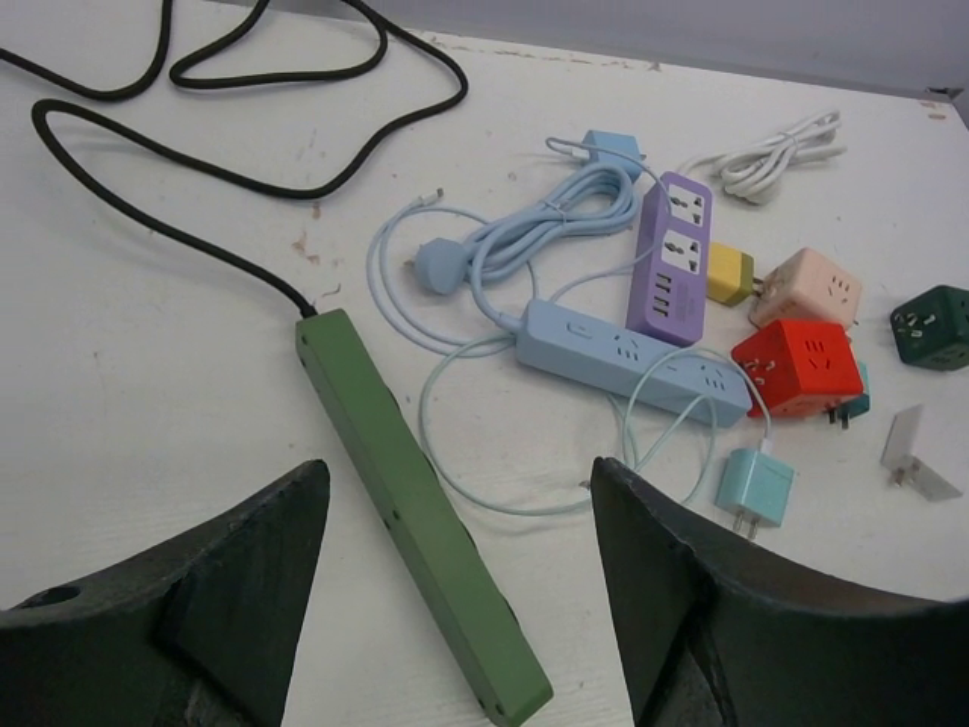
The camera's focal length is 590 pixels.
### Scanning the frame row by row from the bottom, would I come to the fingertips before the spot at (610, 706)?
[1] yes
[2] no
2

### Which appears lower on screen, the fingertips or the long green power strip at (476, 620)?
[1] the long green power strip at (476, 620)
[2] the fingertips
1

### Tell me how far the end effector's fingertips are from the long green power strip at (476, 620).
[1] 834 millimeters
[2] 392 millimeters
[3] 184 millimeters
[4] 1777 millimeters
3

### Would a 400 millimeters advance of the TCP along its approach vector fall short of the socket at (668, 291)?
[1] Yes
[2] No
2

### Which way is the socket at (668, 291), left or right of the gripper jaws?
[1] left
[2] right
2

